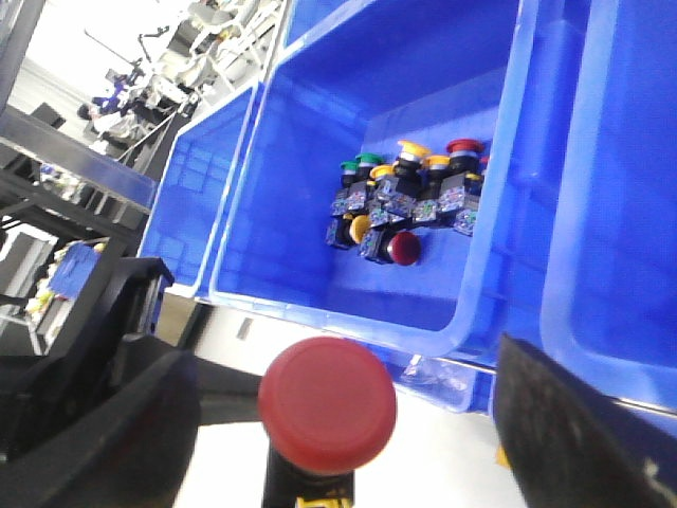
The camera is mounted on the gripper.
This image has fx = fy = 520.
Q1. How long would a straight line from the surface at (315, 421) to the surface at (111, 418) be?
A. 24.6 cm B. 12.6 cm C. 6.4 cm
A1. C

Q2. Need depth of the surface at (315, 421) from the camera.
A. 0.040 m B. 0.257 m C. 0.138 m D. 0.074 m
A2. C

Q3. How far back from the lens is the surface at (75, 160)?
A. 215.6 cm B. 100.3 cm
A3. B

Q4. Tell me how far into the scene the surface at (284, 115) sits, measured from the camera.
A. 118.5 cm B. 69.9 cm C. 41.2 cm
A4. B

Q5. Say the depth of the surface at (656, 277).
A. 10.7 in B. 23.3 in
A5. A

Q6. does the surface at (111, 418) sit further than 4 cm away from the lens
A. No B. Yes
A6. B

